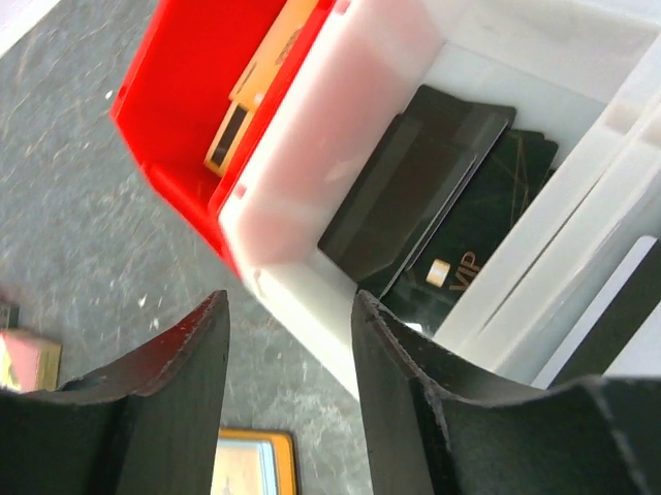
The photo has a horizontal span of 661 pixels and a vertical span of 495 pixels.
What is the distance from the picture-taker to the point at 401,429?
0.268 ft

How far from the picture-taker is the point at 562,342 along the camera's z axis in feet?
0.646

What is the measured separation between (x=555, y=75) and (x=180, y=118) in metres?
0.216

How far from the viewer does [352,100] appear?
0.695 feet

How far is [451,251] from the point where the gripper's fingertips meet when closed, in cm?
10.6

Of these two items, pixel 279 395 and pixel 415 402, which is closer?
pixel 415 402

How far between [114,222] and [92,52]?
185mm

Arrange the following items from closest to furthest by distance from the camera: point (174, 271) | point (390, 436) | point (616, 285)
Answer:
1. point (390, 436)
2. point (616, 285)
3. point (174, 271)

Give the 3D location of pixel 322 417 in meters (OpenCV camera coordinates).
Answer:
(-0.005, 0.099, 0.259)

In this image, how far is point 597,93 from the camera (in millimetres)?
197

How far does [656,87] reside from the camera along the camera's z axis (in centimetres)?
12.8

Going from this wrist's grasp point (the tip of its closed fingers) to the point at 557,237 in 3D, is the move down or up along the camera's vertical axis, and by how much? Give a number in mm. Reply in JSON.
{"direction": "up", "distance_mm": 20}

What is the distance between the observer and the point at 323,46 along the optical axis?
18.4 centimetres

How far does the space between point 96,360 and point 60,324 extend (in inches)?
2.80

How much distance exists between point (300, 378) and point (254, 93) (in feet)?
0.612

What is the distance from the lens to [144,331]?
347 mm

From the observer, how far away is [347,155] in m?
0.235

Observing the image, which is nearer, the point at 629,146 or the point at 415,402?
the point at 415,402

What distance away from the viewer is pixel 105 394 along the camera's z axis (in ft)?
0.209

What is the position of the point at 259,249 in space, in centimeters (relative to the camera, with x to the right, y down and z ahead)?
(-3.7, 0.1, 22.7)

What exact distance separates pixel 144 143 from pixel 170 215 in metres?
0.075

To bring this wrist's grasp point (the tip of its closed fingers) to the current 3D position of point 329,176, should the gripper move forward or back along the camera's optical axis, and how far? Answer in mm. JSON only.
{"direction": "forward", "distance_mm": 85}

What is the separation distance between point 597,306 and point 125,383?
0.613 feet

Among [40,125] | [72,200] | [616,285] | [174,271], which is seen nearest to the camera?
[616,285]

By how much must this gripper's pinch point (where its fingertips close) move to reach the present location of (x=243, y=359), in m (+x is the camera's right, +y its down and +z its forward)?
(-0.045, 0.057, 0.144)

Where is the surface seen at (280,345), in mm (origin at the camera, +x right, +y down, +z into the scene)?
(-32, 62, 279)
